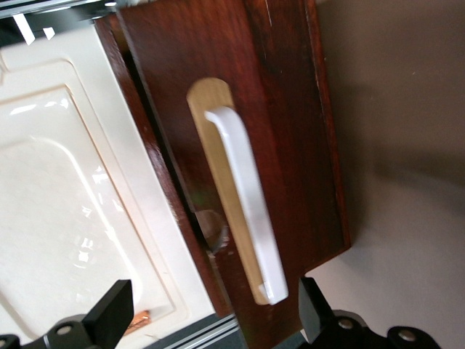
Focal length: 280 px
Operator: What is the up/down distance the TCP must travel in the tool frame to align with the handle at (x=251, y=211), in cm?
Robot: 2.4 up
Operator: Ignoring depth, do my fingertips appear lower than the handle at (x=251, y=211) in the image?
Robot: yes
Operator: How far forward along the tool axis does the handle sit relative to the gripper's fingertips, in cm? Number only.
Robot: 3.7
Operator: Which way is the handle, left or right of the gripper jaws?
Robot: right
